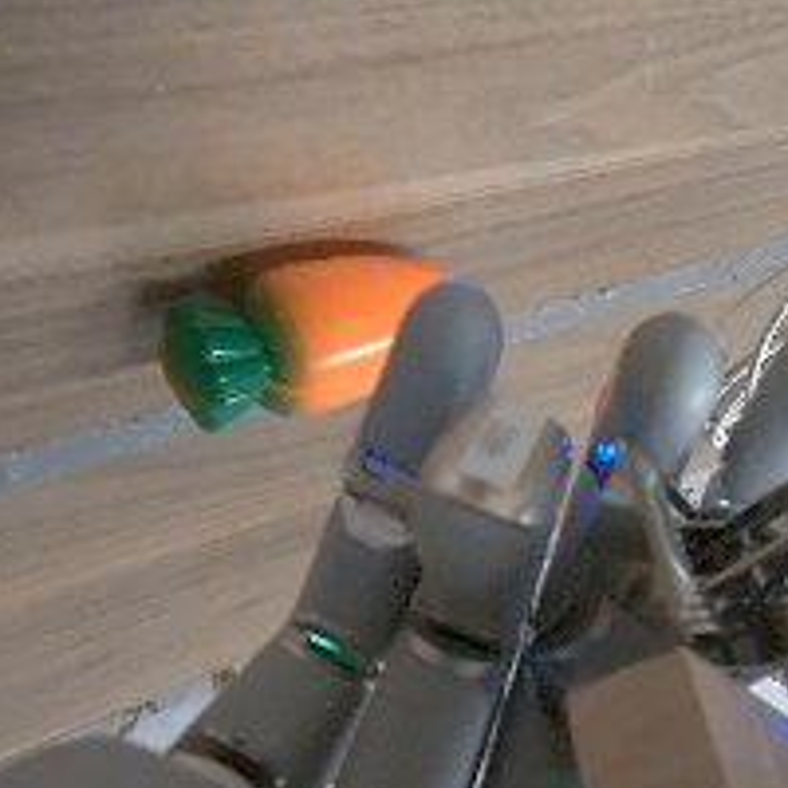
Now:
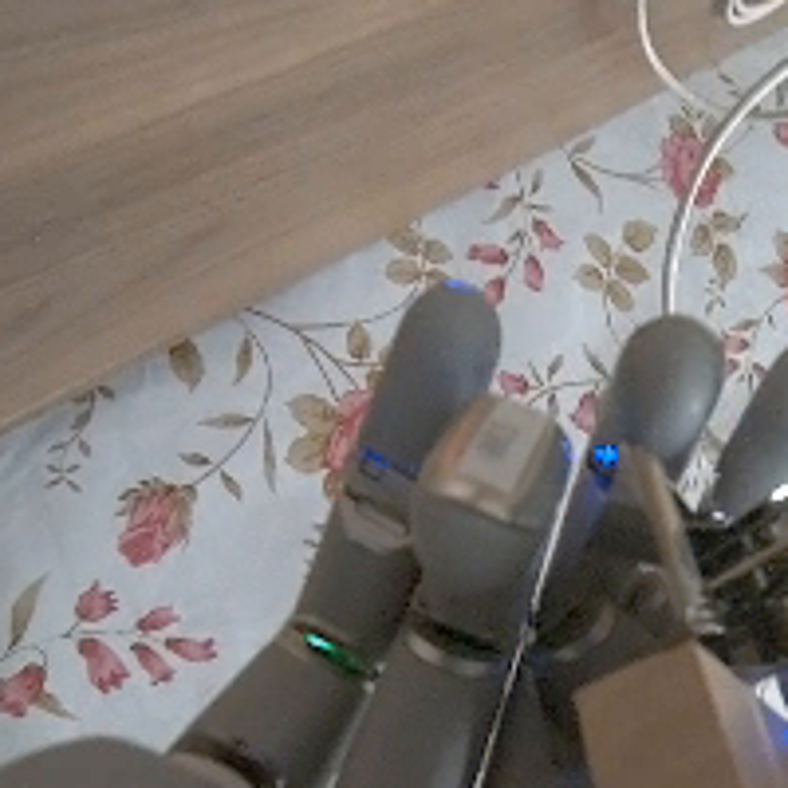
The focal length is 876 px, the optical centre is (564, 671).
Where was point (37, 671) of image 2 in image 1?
out of view
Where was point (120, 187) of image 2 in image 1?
[190, 577]
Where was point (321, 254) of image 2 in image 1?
hidden
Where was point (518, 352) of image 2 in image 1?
hidden
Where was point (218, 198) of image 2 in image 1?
[270, 578]
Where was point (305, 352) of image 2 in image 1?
hidden
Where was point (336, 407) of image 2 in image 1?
hidden
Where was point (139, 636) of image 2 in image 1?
out of view
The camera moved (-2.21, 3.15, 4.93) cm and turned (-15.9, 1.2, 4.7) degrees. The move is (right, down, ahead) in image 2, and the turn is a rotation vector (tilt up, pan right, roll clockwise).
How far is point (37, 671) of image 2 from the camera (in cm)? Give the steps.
In image 1: out of view, so can't triangulate
Depth ≈ 43.7 cm
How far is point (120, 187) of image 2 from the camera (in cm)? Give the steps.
In image 1: (190, 577)
Lens distortion: small, but non-square pixels can throw off triangulation
Depth ≈ 31.7 cm
